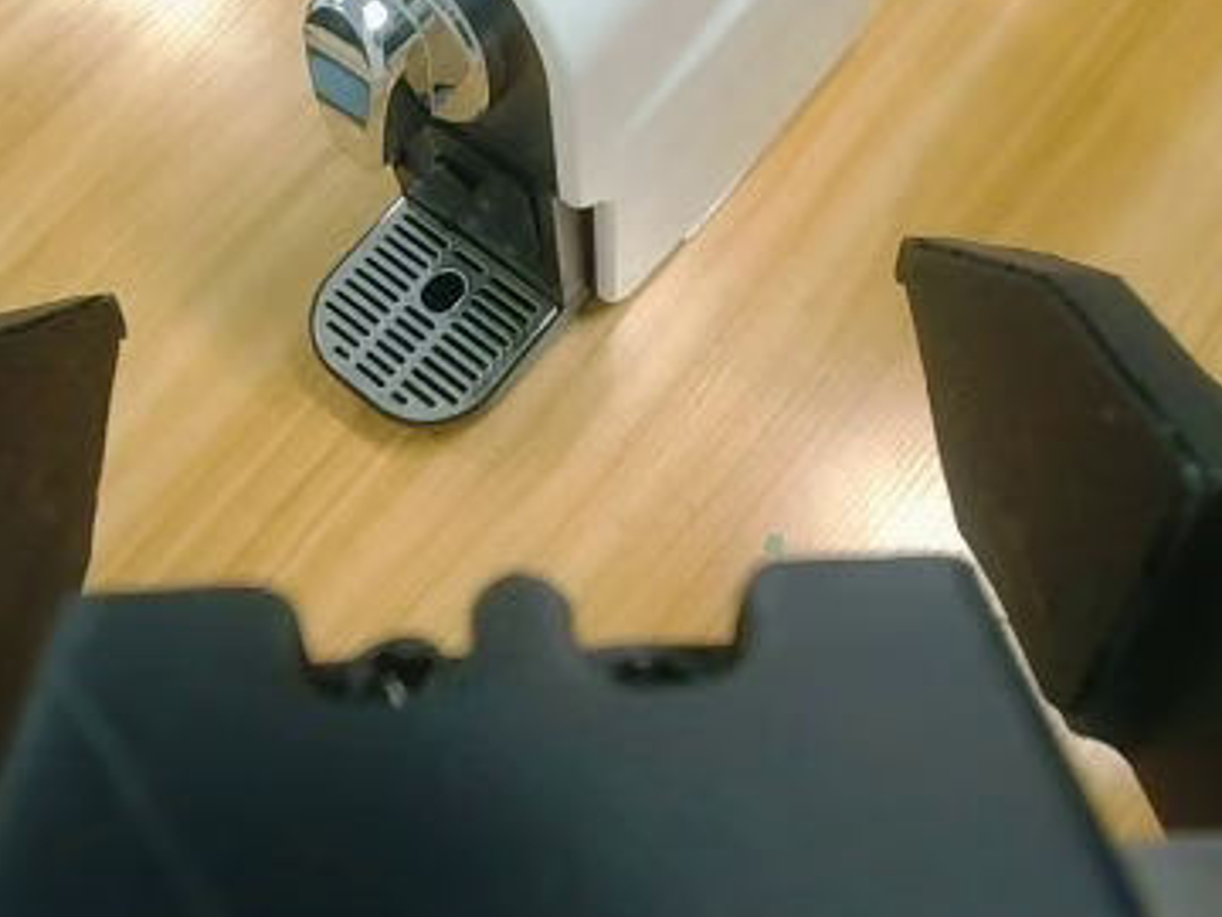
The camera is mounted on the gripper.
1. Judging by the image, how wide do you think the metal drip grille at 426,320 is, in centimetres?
Approximately 8.2 cm
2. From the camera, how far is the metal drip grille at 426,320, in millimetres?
Approximately 392 mm
